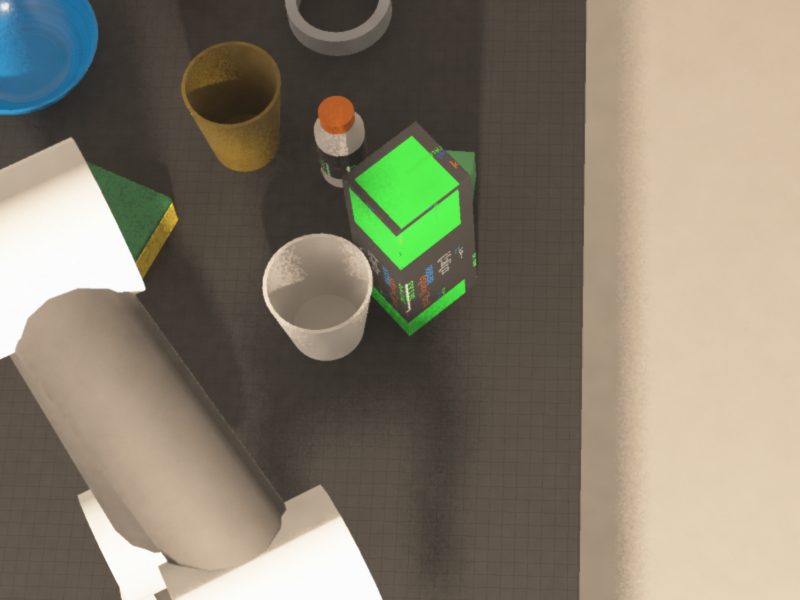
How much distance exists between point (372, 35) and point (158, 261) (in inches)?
11.13

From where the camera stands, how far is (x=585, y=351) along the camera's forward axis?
252.2cm

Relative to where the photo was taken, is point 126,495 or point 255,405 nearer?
point 126,495

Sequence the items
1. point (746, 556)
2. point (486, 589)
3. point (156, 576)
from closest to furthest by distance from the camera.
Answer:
point (156, 576) → point (486, 589) → point (746, 556)

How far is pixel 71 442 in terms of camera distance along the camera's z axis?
121.6 cm

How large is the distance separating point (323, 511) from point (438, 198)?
528 mm

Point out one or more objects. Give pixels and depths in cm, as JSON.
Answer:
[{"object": "cup", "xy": [236, 98], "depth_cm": 176.2}, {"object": "box", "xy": [413, 226], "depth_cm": 152.5}]

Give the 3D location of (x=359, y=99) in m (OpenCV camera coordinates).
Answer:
(-0.036, -0.179, 1.786)

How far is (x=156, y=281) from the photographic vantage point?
5.650 ft

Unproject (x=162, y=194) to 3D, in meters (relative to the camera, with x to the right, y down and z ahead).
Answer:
(-0.203, -0.090, 1.713)

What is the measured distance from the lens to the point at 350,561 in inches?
40.14

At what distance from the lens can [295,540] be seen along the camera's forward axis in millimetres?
1024

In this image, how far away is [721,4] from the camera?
107.30 inches

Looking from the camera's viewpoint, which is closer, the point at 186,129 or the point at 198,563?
the point at 198,563

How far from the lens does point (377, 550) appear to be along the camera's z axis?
63.34 inches

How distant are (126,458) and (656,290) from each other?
1604mm

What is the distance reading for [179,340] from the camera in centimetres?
169.7

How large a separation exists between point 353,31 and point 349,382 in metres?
0.330
